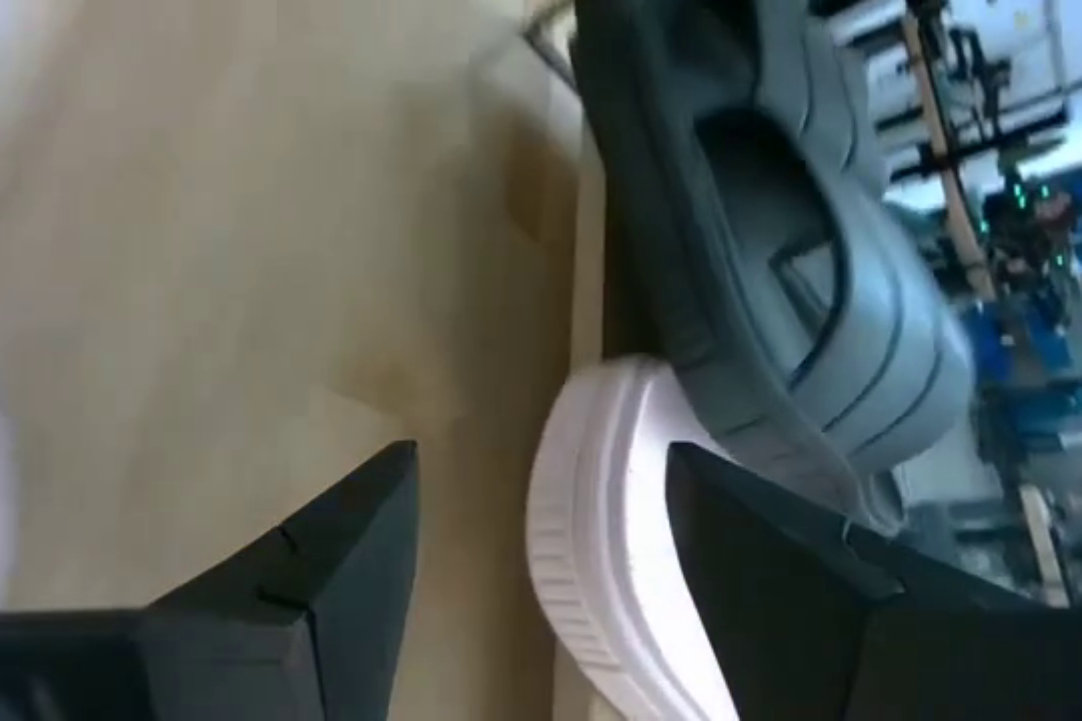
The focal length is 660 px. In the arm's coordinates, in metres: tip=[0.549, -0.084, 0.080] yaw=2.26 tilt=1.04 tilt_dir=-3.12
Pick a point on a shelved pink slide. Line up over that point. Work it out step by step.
Shelved pink slide: pixel (586, 541)
Spot straight below the gripper: (291, 517)
Gap right in the picture ≈ 0.040 m
Gap up in the picture ≈ -0.007 m
Picture right, in the arm's axes = (cos(yaw), sin(yaw)) = (cos(2.26), sin(2.26)) = (-0.636, 0.772)
Picture up, in the arm's axes = (-sin(yaw), cos(yaw)) = (-0.772, -0.636)
Move = gap right * picture right + gap up * picture up = 0.040 * (-0.636, 0.772) + (-0.007) * (-0.772, -0.636) = (-0.020, 0.035) m
Target = tip + move = (0.549, -0.084) + (-0.020, 0.035) = (0.529, -0.049) m
Length of the move = sqrt((-0.020)^2 + 0.035^2) = 0.040 m
Lined up to begin with (within 0.02 m)? 0.040 >= 0.02, so no
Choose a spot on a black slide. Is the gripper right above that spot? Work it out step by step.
Black slide: pixel (764, 261)
Spot straight below the gripper: (291, 517)
Gap right in the picture ≈ 0.080 m
Gap up in the picture ≈ 0.069 m
Picture right, in the arm's axes = (cos(yaw), sin(yaw)) = (cos(2.26), sin(2.26)) = (-0.636, 0.772)
Picture up, in the arm's axes = (-sin(yaw), cos(yaw)) = (-0.772, -0.636)
Move = gap right * picture right + gap up * picture up = 0.080 * (-0.636, 0.772) + 0.069 * (-0.772, -0.636) = (-0.104, 0.018) m
Target = tip + move = (0.549, -0.084) + (-0.104, 0.018) = (0.445, -0.066) m
Length of the move = sqrt((-0.104)^2 + 0.018^2) = 0.106 m
Lined up (within 0.02 m)? 0.106 >= 0.02, so no
